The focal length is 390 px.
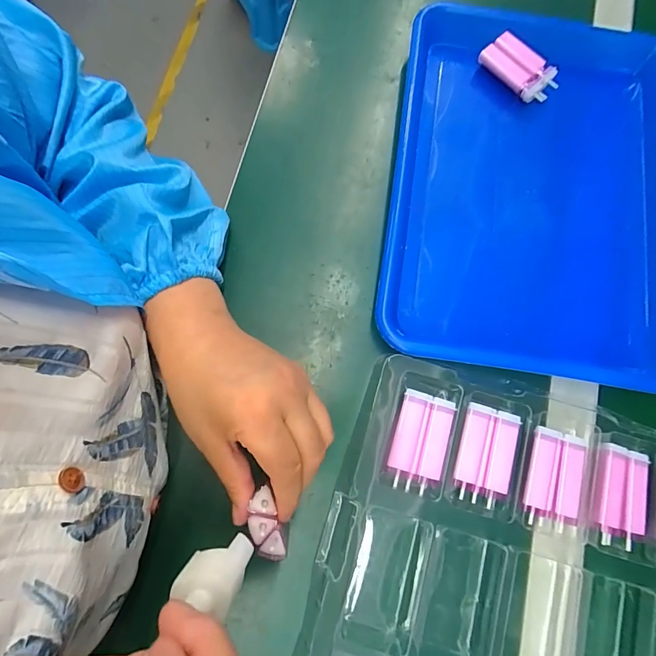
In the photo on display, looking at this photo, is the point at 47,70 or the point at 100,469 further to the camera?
the point at 47,70

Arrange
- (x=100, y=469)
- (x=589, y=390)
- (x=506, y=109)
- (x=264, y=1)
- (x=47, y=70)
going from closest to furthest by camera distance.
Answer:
(x=100, y=469) < (x=47, y=70) < (x=589, y=390) < (x=506, y=109) < (x=264, y=1)

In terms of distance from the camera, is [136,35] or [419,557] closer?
[419,557]

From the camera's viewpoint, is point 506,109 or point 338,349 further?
point 506,109

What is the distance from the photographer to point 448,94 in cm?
37.8

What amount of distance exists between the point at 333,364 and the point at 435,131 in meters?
0.245

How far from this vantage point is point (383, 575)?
284mm

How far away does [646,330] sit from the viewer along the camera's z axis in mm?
372

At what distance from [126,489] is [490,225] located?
1.193ft

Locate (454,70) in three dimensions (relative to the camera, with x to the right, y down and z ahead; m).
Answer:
(0.126, -0.257, 0.387)

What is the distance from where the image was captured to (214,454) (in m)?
0.237

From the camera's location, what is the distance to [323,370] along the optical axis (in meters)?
0.312

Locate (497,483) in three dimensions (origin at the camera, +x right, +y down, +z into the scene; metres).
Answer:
(0.124, 0.113, 0.284)

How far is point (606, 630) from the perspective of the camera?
285 mm

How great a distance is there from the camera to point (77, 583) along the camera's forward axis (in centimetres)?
18.5

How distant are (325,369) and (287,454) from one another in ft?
0.332

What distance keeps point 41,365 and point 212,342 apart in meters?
0.087

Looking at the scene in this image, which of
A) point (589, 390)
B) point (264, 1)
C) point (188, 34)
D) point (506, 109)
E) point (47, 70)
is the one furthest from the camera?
point (188, 34)

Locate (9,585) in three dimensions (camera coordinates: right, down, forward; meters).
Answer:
(-0.135, 0.109, 0.165)

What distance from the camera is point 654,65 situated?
375 mm

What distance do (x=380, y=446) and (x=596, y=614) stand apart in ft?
0.673

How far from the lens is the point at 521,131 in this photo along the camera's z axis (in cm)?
36.5

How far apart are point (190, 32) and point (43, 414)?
5.787ft
